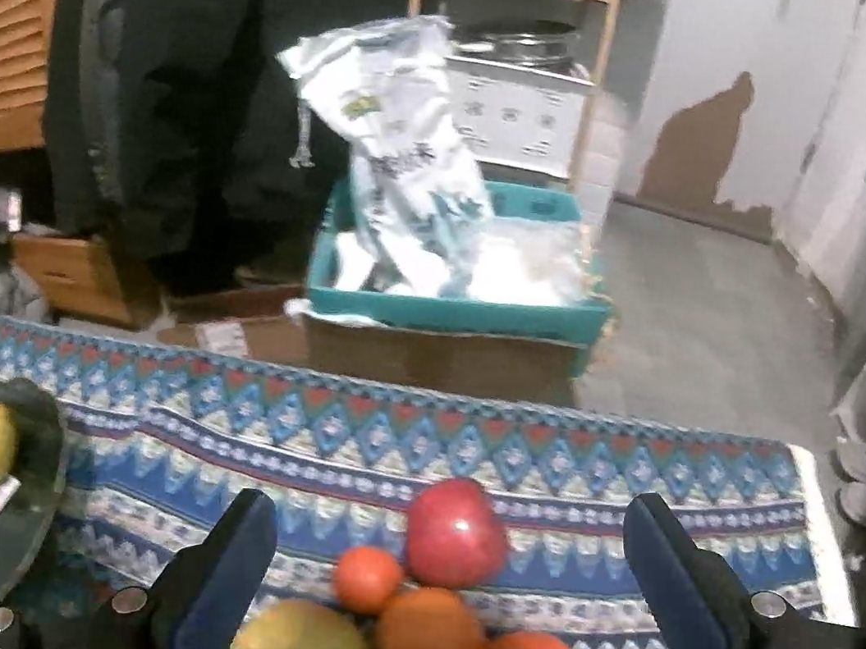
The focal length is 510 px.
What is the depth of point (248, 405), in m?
0.383
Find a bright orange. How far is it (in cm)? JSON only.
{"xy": [368, 573], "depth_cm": 28.5}
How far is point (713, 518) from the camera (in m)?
0.368
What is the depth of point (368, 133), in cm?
50.7
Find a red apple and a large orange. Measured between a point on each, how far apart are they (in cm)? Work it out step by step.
Red apple: at (455, 532), depth: about 28.6 cm
Large orange: at (428, 633), depth: about 25.7 cm
Difference in the image plane: about 5.4 cm
Depth difference = 28.6 - 25.7 = 2.9 cm
Total distance = sqrt(difference in the image plane^2 + depth difference^2) = sqrt(5.4^2 + 2.9^2) = 6.1 cm
